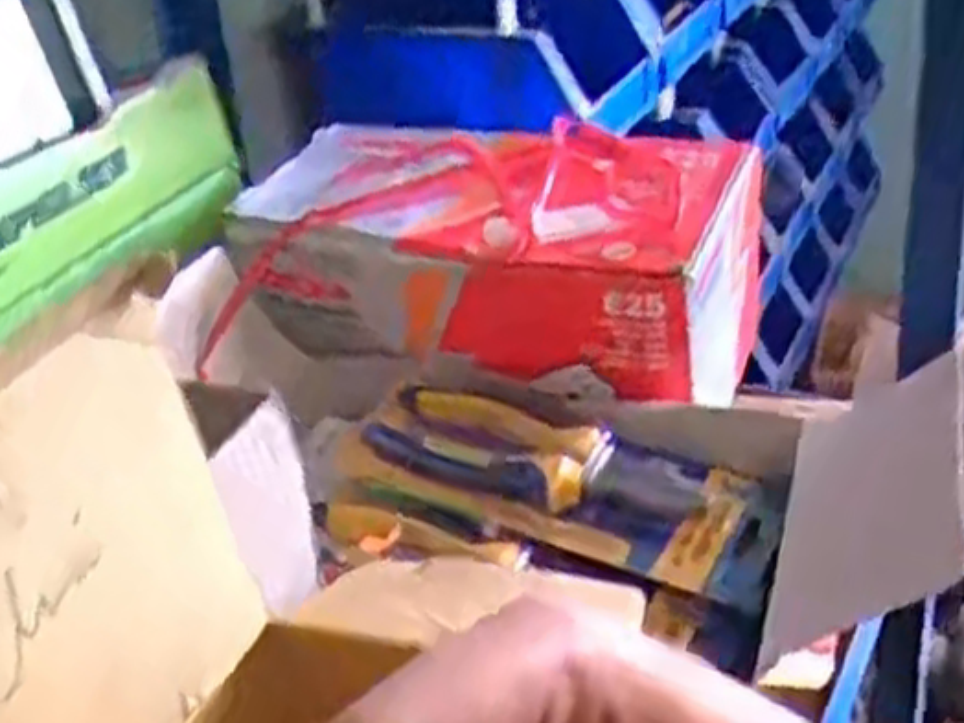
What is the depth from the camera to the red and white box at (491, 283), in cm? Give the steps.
Edge pixels: (227, 213), (759, 283)
Actual size parallel to the image plane: about 28.9 cm
Size in the image = sqrt((759 - 227)^2 + (283 - 213)^2) = 537 px
Focal length: about 1310 px
Distance = focal length * actual size / size in the image = 1310 * 28.9 / 537 = 70.5 cm
